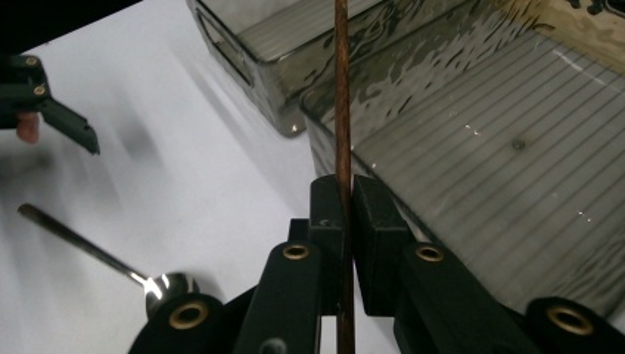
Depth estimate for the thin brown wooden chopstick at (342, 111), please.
11.6 centimetres.
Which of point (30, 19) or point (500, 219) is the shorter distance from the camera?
Point (500, 219).
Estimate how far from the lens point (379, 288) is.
7.4 centimetres.
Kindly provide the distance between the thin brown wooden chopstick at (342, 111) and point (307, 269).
6.9 centimetres.
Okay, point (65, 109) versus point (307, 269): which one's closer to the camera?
Point (307, 269).
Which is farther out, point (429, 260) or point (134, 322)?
Point (134, 322).
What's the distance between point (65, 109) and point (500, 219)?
29.2 centimetres.
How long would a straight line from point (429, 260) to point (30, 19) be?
53.6 centimetres.
